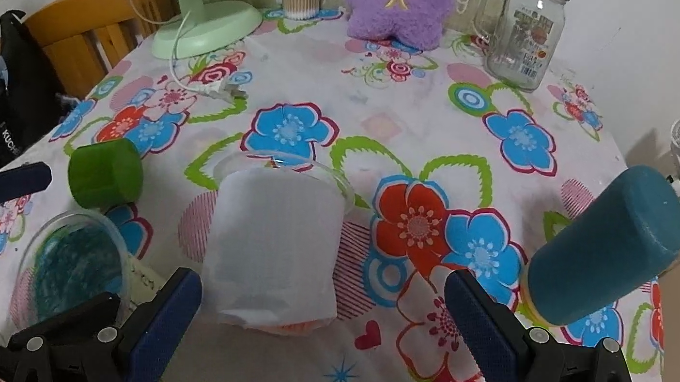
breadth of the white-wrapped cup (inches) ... 2.3
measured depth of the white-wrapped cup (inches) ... 4.6
